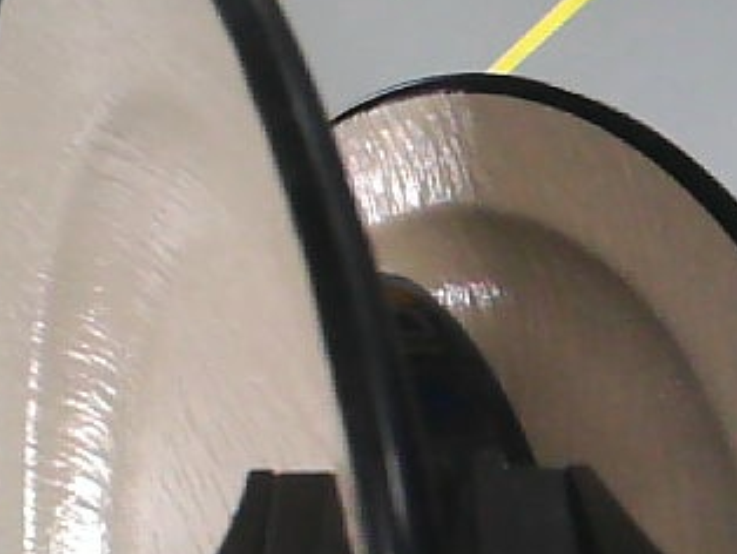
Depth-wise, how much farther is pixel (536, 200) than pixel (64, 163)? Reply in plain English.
Pixel (536, 200) sits 1.6 inches further back.

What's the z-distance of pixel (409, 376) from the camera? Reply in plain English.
The depth is 3.6 inches.

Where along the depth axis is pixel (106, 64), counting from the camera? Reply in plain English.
Depth: 7.6 inches.

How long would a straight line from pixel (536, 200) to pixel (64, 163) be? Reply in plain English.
The distance is about 4.1 inches.

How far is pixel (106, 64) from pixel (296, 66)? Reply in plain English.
Just about 3.8 inches.

